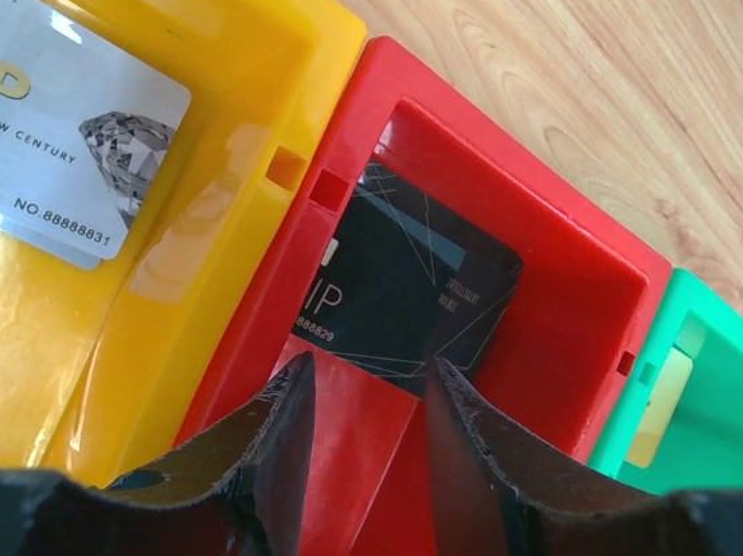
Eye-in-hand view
Comparing the green bin at <735, 403> with the red bin at <589, 310>, which one lies closer to the fingertips of the gripper? The red bin
To open up space between the gripper and the yellow bin at <212, 230>, which way should the gripper move sideways? Right
To get the black card over to the yellow bin at <212, 230>, would it have to go right or left in the image? Left
Relative to the yellow bin at <212, 230>, is the red bin at <589, 310> closer to or farther from the camera? Farther
Which is it for the yellow bin at <212, 230> to reach the black card: farther from the camera, or closer to it? Farther
